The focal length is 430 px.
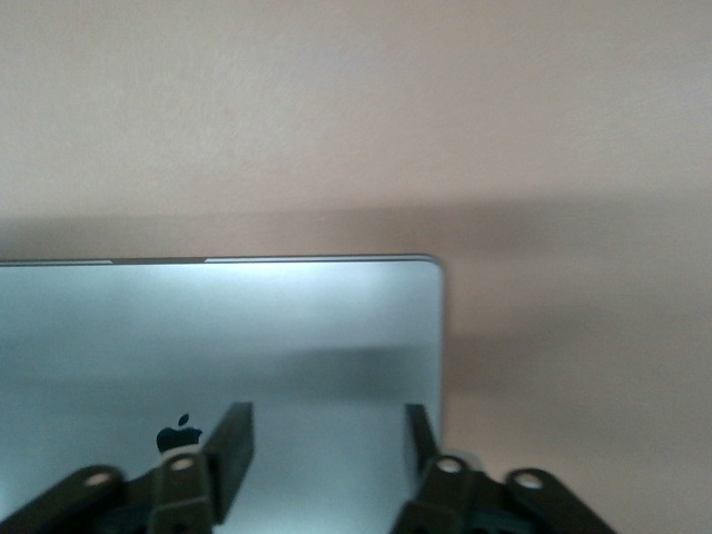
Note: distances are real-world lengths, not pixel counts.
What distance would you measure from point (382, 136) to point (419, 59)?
0.042 m

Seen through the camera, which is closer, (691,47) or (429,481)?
(429,481)

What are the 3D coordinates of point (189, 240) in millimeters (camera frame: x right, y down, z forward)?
(-94, -16, 239)

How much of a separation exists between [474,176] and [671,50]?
0.364ft

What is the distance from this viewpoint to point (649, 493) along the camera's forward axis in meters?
0.264

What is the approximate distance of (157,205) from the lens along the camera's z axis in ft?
0.772

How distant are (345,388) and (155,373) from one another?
11.2 cm

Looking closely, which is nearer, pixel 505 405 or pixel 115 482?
pixel 115 482

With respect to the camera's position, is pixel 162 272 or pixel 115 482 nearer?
pixel 115 482

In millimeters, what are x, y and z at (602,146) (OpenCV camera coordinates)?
(126, -63, 221)

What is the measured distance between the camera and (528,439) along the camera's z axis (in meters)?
0.259

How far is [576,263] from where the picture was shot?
23.4cm

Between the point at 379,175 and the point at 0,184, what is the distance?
209 mm

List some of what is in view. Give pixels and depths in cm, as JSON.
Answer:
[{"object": "logo", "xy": [179, 434], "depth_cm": 25.8}]

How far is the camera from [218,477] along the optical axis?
12.0 centimetres

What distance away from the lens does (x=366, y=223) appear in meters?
0.233

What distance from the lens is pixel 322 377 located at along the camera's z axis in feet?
0.809

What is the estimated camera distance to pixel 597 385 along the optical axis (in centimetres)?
25.0
